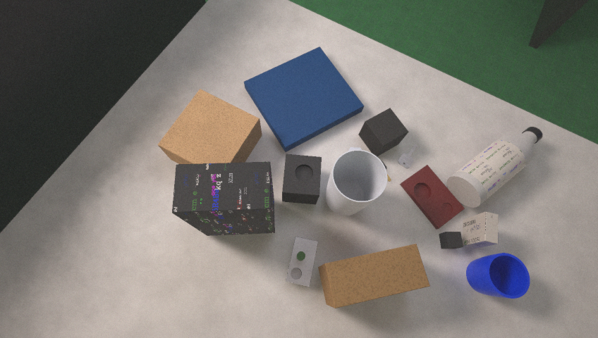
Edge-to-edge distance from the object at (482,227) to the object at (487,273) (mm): 14 mm
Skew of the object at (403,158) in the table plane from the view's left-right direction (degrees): 55°
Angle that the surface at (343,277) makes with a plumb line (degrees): 90°
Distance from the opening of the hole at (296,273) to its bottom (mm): 16 mm
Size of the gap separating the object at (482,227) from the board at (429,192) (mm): 14 mm
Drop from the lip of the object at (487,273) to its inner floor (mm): 58 mm
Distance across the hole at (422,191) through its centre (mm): 32 mm
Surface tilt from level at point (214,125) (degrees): 0°
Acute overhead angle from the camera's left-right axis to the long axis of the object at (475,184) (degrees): 36°
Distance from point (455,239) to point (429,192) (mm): 94 mm
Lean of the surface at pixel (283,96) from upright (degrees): 90°
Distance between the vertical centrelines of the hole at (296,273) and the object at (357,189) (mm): 158 mm
